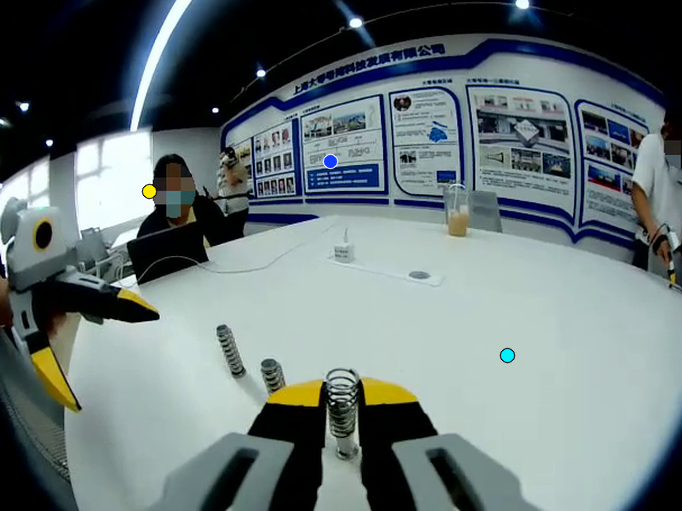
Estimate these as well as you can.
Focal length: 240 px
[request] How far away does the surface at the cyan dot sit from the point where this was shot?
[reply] 0.6 ft.
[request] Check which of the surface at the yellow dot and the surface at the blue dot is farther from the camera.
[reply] The surface at the yellow dot.
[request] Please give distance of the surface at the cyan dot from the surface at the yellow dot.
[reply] 16.7 ft.
